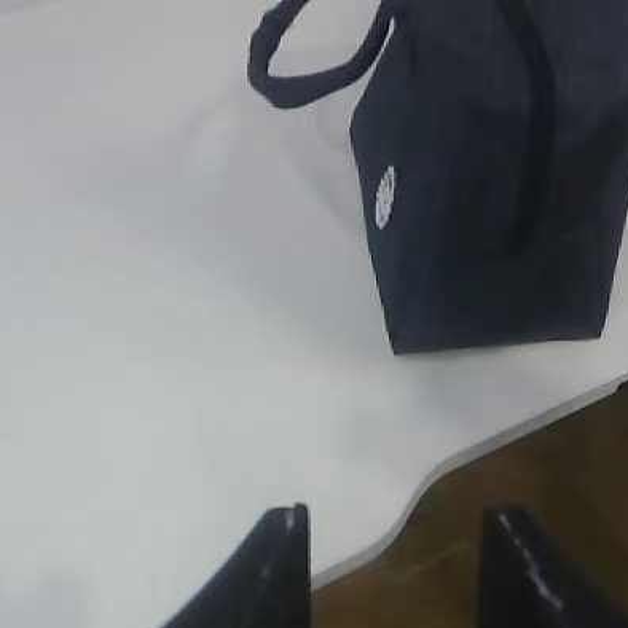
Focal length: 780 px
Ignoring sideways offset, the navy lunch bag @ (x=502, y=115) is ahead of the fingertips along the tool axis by 247 mm.
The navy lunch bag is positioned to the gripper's right.
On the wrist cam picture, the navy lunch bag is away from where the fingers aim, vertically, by 52 mm up.
